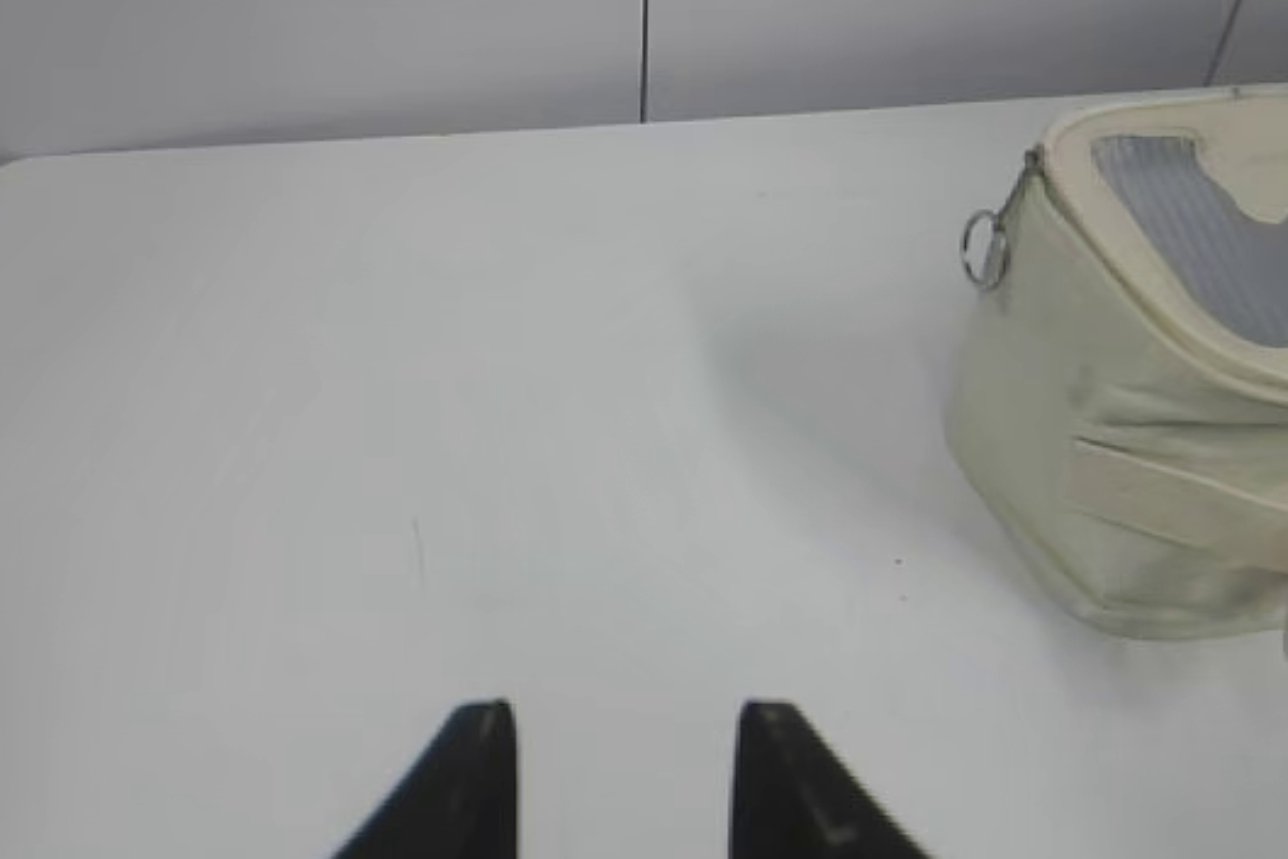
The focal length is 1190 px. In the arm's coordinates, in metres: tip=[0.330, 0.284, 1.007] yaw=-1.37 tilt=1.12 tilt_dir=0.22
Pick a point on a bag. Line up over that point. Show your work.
Bag: pixel (1145, 424)
Where the gripper would land: below the picture
Offset right in the picture ≈ 0.167 m
Offset up in the picture ≈ 0.214 m
Picture right, in the arm's axes = (cos(yaw), sin(yaw)) = (cos(-1.37), sin(-1.37)) = (0.199, -0.980)
Picture up, in the arm's axes = (-sin(yaw), cos(yaw)) = (0.980, 0.199)
Move = offset right × picture right + offset up × picture up = 0.167 × (0.199, -0.980) + 0.214 × (0.980, 0.199) = (0.243, -0.121) m
New position = tip + move = (0.330, 0.284) + (0.243, -0.121) = (0.573, 0.163) m
Length of the move = √(0.243² + (-0.121)²) = 0.271 m
Lined up before the move (within 0.02 m)? 0.271 ≥ 0.02, so no
